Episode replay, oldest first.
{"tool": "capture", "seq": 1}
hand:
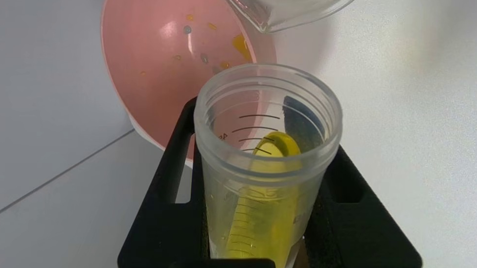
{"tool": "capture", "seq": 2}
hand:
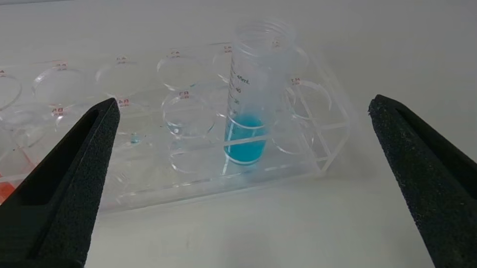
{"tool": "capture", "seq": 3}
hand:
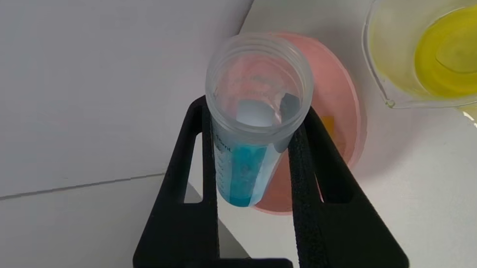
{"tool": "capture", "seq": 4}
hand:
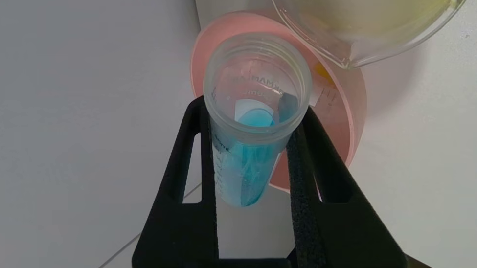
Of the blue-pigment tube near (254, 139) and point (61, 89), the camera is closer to the blue-pigment tube near (254, 139).
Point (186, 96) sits 36.6 centimetres from the camera.
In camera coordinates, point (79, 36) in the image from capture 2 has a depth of 31.4 centimetres.
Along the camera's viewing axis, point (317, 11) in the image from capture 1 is 22.2 centimetres out.
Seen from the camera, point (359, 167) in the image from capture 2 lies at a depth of 27.3 centimetres.
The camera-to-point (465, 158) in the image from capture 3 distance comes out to 24.4 centimetres.
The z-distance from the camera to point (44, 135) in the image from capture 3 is 28.3 centimetres.
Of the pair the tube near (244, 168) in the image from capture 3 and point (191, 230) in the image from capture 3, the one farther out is the tube near (244, 168) in the image from capture 3.
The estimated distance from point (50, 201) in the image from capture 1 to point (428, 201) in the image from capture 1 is 38.3 centimetres.
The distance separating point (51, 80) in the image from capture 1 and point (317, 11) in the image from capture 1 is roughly 25.0 centimetres.
